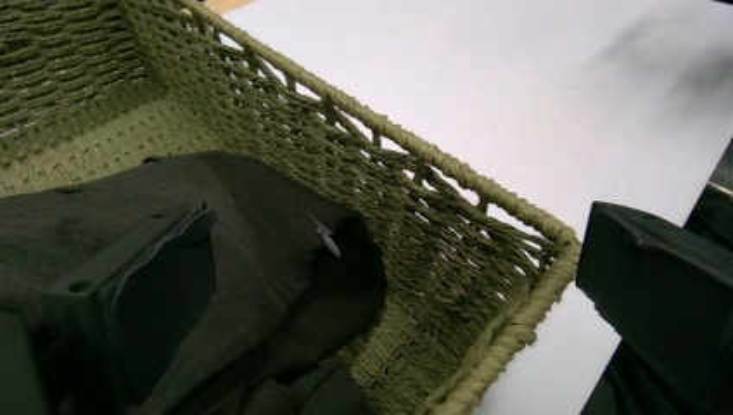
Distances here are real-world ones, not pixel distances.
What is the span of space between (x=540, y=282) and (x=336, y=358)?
126 mm

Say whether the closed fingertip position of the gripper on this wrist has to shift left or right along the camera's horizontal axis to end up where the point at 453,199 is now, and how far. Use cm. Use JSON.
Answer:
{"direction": "right", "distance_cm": 2.1}

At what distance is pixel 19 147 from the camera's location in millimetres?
292

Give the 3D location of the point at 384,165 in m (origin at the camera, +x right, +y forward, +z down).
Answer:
(0.007, 0.149, -0.017)

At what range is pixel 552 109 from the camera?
0.33 m

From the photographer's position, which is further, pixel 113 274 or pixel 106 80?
pixel 106 80

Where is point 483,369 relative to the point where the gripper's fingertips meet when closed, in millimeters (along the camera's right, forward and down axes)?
(18, -23, 36)

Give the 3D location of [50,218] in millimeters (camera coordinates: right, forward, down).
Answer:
(-118, 139, 4)

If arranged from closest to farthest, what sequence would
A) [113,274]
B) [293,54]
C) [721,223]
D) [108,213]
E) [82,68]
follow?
[113,274]
[108,213]
[721,223]
[82,68]
[293,54]

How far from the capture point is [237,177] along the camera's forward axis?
203mm

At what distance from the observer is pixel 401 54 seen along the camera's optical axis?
1.247 feet

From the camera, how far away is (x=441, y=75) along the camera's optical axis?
0.36m

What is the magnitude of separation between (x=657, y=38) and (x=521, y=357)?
0.40 m

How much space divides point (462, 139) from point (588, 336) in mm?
166

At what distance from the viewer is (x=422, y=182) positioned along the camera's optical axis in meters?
0.14

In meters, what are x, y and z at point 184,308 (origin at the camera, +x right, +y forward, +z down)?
(-0.039, 0.079, 0.021)

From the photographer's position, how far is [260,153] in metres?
0.24

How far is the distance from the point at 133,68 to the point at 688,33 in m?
0.57

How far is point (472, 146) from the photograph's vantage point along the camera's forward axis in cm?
29.6

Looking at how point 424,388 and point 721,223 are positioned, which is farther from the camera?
point 721,223

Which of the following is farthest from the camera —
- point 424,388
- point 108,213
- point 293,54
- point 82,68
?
point 293,54

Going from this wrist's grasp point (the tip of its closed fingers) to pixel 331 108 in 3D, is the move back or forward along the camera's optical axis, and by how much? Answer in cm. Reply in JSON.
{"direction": "forward", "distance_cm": 4.4}

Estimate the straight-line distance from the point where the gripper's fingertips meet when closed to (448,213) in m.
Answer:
0.03

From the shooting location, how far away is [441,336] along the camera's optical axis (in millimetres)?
194

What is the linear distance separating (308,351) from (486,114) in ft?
0.81

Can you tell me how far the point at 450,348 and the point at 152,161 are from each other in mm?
193
